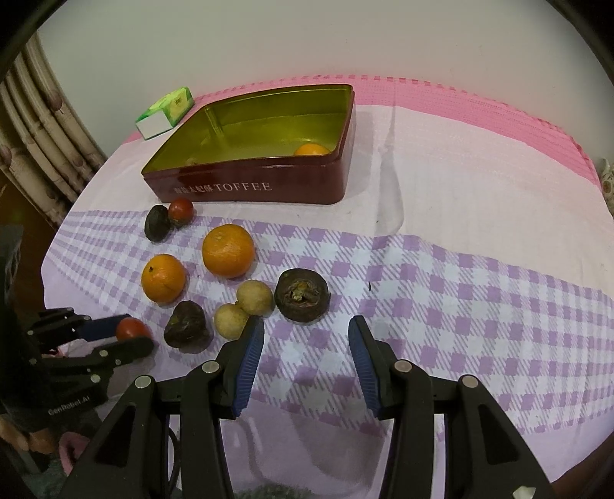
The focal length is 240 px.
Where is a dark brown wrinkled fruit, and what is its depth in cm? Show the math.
Location: (301, 291)
Edges: (275, 288), (329, 302)
Size in the image = sqrt((329 - 275)^2 + (302 - 288)^2) = 56 px
True size: about 3.6 cm
Distance = focal length * true size / size in the image = 240 * 3.6 / 56 = 15.4 cm
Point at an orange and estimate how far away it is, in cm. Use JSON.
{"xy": [229, 251], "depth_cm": 16.3}
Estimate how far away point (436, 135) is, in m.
0.24
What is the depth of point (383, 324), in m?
0.14
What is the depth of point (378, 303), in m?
0.15
